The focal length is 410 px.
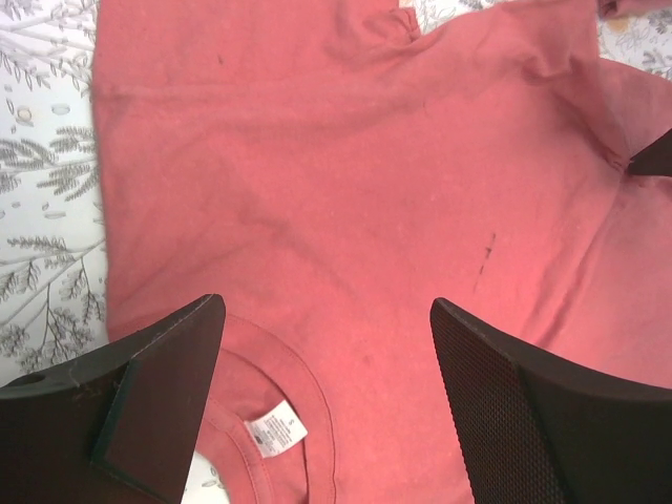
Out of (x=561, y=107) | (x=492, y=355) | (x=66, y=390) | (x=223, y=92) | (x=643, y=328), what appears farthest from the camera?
(x=643, y=328)

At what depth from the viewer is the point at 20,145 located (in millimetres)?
208

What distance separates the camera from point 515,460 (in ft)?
0.267

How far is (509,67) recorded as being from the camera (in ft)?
1.132

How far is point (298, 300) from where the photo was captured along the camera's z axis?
0.860ft

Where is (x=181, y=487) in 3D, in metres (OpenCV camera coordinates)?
(-0.040, 0.063, 0.111)

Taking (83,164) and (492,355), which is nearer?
(492,355)

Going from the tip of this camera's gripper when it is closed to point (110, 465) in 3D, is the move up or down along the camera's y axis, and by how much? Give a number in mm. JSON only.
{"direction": "down", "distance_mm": 21}

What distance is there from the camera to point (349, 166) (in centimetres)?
28.0

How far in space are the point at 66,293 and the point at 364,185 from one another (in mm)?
190

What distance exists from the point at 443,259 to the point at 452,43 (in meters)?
0.171

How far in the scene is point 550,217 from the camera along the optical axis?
355 millimetres

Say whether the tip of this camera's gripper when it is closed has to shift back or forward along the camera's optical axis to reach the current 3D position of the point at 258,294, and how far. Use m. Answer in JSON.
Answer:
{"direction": "forward", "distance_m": 0.103}

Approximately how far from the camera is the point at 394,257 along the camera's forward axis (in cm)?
29.1

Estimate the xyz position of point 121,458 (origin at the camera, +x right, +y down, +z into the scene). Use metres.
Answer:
(-0.040, 0.039, 0.079)

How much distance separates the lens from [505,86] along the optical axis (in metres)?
0.342

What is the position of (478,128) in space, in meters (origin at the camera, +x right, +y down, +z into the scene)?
(0.120, -0.102, 0.327)

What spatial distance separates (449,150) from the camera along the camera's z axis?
315mm

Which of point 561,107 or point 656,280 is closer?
point 561,107

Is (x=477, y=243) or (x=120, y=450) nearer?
(x=120, y=450)

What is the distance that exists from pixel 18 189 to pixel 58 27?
8.9cm

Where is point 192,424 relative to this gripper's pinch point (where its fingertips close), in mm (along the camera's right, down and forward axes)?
(-38, 31, -31)

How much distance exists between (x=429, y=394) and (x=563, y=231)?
191mm

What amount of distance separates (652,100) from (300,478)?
49.7 cm

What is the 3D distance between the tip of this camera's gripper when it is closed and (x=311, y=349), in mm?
123

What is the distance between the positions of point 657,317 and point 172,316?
1.574 feet

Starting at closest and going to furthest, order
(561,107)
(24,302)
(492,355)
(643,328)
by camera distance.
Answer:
1. (492,355)
2. (24,302)
3. (561,107)
4. (643,328)
